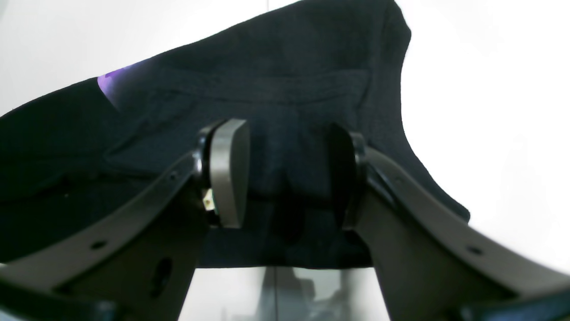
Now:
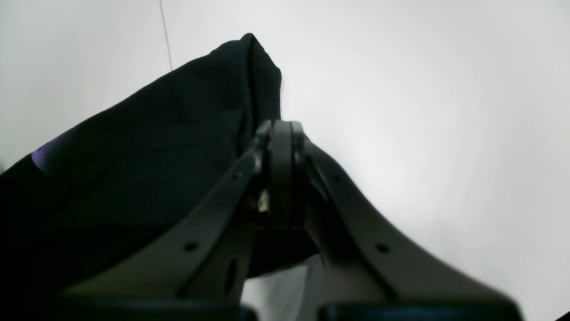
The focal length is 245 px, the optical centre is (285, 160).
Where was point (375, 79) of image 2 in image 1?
[518, 67]
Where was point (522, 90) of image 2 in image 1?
out of view
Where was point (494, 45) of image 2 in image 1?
out of view
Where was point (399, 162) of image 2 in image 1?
[526, 173]
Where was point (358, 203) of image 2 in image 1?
on the gripper
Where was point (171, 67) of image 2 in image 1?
[267, 5]
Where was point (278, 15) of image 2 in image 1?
out of view
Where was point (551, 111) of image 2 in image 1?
out of view
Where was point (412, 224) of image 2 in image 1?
[525, 249]
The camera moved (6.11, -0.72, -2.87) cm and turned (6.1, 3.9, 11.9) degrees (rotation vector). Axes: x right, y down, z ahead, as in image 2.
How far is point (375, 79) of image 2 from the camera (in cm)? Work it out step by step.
Same point in image 1: (518, 67)
Lens distortion: small
Without the rotation = (518, 67) rotated by (-6.1, -3.9, -11.9) degrees = (461, 60)
Disparity in x = 461 - 375 = 86 px
Pixels from centre = 461 - 285 = 176 px
Depth = (focal length * move right - pixels from centre * move ahead) / disparity = (245 * 6.11 - 176 * (-2.87)) / 86 = (1496.95 - (-505.12)) / 86 = 2002.07 / 86 = 23.3 cm
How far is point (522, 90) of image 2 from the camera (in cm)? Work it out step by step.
Same point in image 1: out of view, so can't triangulate
Depth: about 20.9 cm
